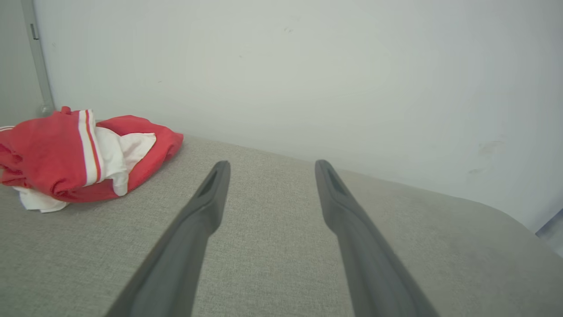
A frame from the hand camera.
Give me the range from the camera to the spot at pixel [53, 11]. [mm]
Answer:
516 mm
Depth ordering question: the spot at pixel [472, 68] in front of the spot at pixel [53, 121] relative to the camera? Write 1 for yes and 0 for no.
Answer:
0
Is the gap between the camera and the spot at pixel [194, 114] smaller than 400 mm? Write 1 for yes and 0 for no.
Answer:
0
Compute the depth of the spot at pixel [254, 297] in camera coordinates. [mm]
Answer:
206 mm
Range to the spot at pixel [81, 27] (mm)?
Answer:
535 mm
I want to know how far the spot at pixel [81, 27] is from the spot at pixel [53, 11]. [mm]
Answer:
80 mm
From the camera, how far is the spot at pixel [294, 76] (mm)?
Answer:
589 mm
